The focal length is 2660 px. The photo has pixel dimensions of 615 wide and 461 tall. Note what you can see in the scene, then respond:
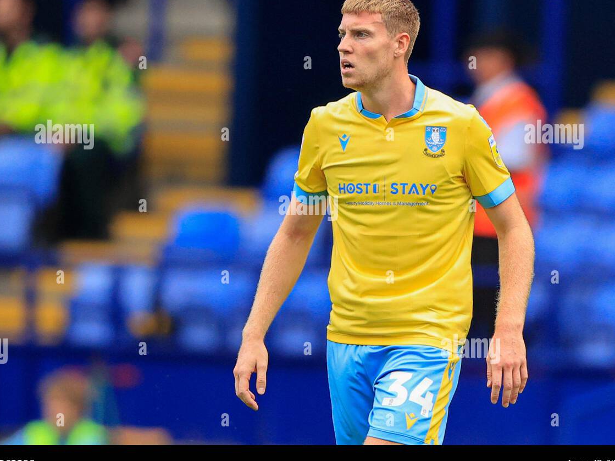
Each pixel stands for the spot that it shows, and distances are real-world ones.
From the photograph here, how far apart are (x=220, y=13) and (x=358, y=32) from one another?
1408cm

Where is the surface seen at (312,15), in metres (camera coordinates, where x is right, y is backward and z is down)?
(0.04, -20.50, -1.66)

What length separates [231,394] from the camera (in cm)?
1468

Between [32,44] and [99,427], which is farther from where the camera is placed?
[32,44]

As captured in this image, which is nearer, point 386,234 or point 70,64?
point 386,234

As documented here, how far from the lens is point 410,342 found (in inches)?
336

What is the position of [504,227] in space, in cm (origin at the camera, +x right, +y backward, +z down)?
(64, -866, -1)

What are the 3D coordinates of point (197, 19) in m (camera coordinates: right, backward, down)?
(-0.94, -22.66, -1.80)

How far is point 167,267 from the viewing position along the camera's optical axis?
1542 centimetres

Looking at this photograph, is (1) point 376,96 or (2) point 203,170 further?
(2) point 203,170

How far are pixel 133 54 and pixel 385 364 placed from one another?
1208cm

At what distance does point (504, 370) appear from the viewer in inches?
321

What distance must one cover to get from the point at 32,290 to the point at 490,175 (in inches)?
285

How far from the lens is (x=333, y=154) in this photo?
884cm

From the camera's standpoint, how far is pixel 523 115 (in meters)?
13.9

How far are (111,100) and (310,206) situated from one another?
10.6 meters

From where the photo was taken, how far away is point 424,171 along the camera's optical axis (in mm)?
8617

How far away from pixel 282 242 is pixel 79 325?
7.01m

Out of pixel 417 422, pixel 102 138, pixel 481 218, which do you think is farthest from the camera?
pixel 102 138

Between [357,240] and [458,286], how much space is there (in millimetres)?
366

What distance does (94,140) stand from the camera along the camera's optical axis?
18.3 metres

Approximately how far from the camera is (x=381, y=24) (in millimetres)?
8578

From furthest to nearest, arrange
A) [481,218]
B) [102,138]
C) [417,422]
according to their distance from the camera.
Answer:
[102,138] > [481,218] > [417,422]
